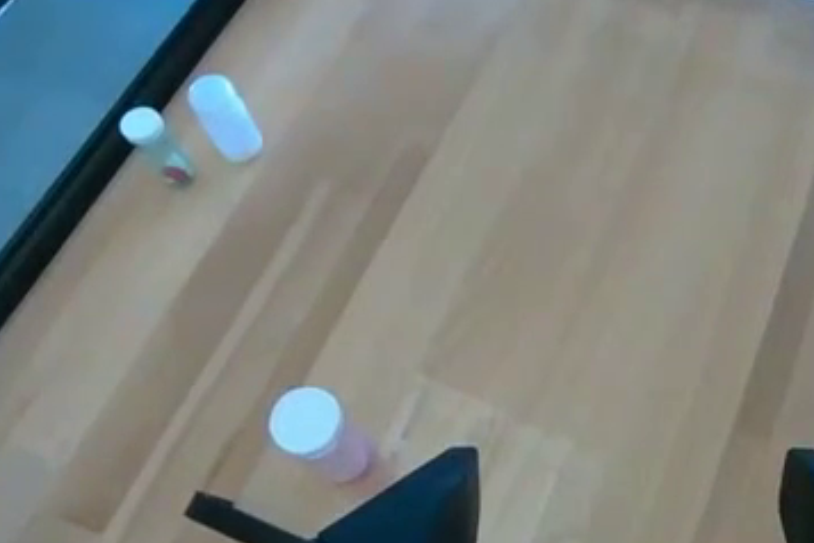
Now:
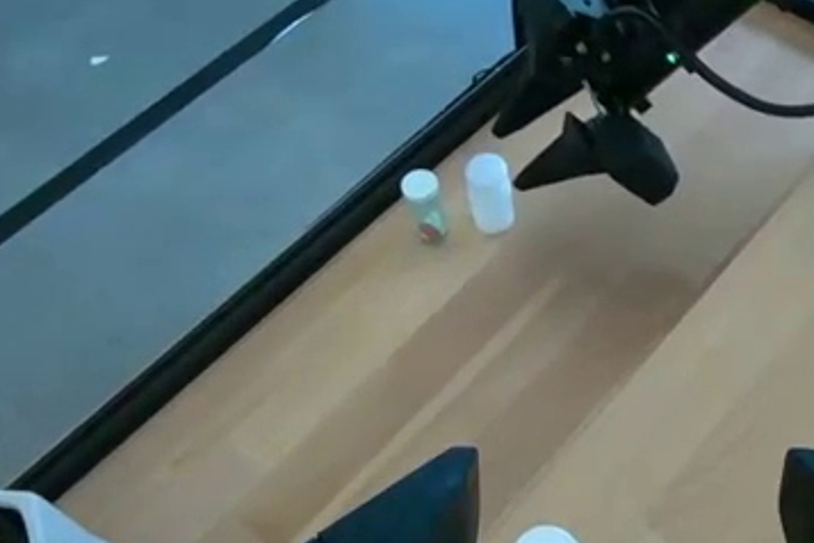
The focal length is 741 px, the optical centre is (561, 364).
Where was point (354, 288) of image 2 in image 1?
[108, 252]
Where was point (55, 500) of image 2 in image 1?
out of view
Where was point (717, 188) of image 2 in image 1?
[457, 62]
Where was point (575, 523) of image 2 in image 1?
[354, 395]
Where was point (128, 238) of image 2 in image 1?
out of view
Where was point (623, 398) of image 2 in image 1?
[375, 268]
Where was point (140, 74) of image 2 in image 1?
out of view
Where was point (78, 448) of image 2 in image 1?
out of view
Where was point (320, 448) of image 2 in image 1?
[117, 419]
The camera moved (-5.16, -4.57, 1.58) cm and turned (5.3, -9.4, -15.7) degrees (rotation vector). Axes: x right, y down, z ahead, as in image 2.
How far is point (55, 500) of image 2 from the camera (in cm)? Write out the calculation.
Match in image 1: out of view, so can't triangulate
Depth: about 50.1 cm
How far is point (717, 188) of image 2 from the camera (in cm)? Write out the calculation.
Match in image 1: (457, 62)
Lens distortion: small
With the camera's turn undone = (457, 62) rotated by (-5.3, 9.4, 15.7) degrees = (653, 139)
Disparity in x = 653 - 717 = -64 px
Pixels from centre = 653 - 561 = 92 px
Depth = (focal length * move right - pixels from centre * move ahead) / disparity = (741 * (-5.16) - 92 * 1.58) / (-64) = (-3823.56 - 145.36) / (-64) = -3968.92 / (-64) = 62.0 cm
